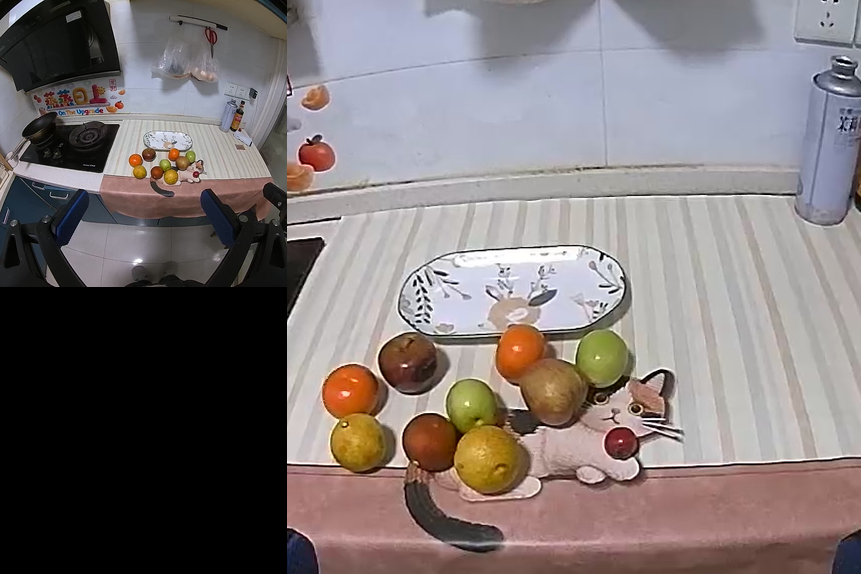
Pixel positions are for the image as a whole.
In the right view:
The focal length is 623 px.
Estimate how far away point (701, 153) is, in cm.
87.3
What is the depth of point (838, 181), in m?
0.794
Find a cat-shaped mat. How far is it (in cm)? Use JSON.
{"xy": [568, 452], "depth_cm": 61.0}
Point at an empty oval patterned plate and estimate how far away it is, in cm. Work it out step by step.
Pixel: (515, 292)
Edges: (396, 301), (630, 288)
Size in the image = √((630 − 396)² + (301 − 288)²) = 234 px
Actual size ≈ 28.7 cm
Distance from the camera = focal length × actual size / size in the image = 623 × 28.7 / 234 = 76.4 cm
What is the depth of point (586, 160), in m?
0.887
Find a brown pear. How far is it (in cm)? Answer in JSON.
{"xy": [554, 392], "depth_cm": 59.9}
